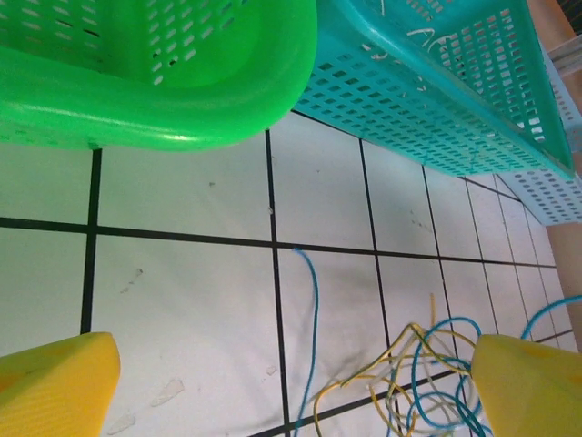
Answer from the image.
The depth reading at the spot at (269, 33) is 5 inches.
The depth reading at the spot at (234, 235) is 8 inches.
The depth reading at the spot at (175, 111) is 3 inches.
